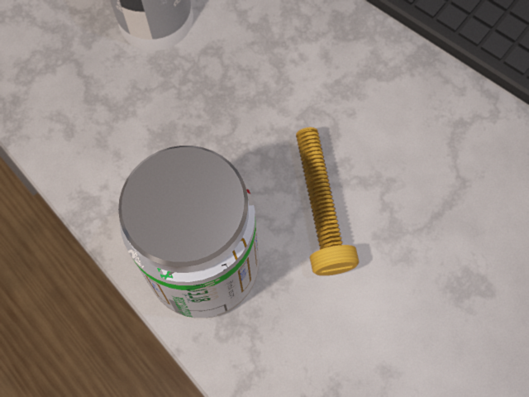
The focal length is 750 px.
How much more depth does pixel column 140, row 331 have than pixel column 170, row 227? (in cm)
Pixel column 140, row 331 sits deeper in the scene than pixel column 170, row 227, by 97.5cm.
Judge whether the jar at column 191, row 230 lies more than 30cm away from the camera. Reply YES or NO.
YES
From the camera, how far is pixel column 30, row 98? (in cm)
Pixel column 30, row 98 lies at roughly 54.1cm from the camera.
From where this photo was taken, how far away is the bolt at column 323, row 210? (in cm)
Looking through the camera, the bolt at column 323, row 210 is about 48.4cm away.
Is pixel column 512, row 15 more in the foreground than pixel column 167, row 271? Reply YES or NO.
NO
